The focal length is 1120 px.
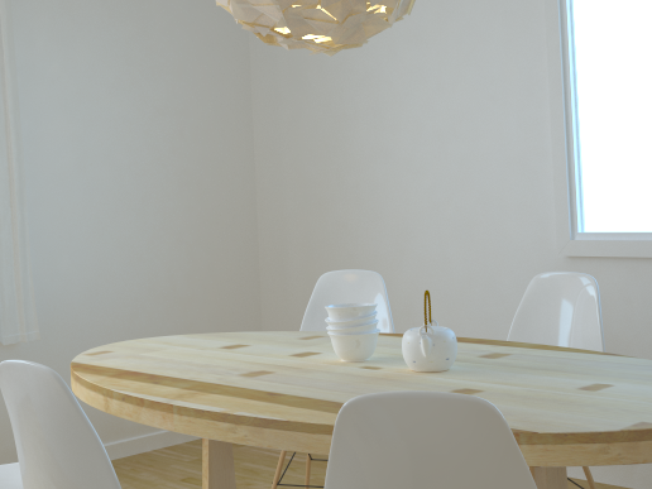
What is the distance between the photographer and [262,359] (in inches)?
130

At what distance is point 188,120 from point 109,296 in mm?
969

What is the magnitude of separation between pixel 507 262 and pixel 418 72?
37.7 inches

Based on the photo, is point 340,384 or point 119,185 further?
point 119,185

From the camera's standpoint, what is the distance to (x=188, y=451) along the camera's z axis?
5358mm

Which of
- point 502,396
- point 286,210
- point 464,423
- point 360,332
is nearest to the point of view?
point 464,423

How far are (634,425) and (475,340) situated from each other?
1254 mm

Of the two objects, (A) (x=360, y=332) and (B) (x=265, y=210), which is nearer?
(A) (x=360, y=332)

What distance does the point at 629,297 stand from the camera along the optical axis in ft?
14.3

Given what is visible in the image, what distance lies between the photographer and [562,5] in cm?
442

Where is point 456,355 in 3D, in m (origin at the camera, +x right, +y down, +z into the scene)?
(0.37, 0.31, 3.21)

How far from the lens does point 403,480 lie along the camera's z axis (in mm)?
1811

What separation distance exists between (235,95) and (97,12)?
898mm

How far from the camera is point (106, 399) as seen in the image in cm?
296

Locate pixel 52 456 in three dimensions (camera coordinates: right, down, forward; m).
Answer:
(-0.55, 0.43, 2.30)

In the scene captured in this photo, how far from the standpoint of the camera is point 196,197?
5595 mm

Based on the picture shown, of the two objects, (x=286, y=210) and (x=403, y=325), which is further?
(x=286, y=210)

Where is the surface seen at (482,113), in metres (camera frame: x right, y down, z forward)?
(0.67, -0.57, 4.78)

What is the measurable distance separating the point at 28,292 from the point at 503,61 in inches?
89.3

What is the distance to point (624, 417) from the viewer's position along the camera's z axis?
7.61ft

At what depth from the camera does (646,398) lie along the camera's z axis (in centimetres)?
250

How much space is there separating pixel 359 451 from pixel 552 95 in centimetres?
293

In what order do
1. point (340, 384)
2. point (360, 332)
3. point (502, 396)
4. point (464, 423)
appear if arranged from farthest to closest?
point (360, 332), point (340, 384), point (502, 396), point (464, 423)
